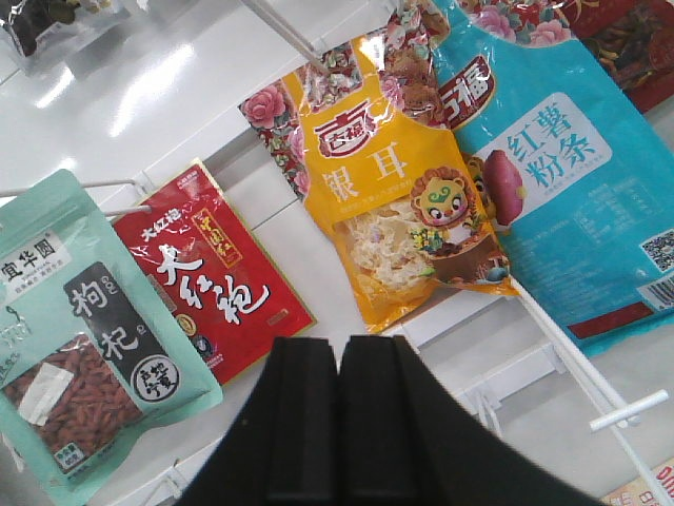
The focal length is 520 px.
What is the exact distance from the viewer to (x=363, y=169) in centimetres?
49.0

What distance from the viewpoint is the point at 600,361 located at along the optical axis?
559 mm

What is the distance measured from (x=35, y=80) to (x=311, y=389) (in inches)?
24.66

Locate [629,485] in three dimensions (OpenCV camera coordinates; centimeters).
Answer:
(32.7, 28.0, 59.1)

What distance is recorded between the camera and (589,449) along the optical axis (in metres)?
0.604

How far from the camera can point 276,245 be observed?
59.1cm

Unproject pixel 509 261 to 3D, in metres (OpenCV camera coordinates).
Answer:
(0.156, 0.021, 0.480)

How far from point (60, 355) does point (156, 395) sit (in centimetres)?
6.7

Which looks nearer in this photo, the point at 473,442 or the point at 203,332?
the point at 473,442

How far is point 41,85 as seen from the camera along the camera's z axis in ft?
1.913

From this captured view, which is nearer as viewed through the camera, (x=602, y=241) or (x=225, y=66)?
(x=602, y=241)

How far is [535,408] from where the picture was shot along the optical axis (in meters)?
0.599

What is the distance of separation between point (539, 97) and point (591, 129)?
4.8cm

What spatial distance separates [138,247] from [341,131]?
0.253 metres

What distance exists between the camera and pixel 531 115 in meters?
0.439

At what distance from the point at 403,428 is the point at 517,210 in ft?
1.348

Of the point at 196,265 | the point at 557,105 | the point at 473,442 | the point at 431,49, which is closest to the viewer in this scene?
the point at 473,442

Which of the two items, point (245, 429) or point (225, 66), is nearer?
point (245, 429)

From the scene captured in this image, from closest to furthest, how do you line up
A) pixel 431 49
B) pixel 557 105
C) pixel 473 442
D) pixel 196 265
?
1. pixel 473 442
2. pixel 557 105
3. pixel 431 49
4. pixel 196 265

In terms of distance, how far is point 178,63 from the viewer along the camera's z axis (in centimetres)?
56.3

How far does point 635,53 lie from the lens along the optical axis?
1.533ft

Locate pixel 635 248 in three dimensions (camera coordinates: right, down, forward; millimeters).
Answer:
(248, 8, 439)

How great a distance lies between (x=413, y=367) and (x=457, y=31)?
1.331 ft
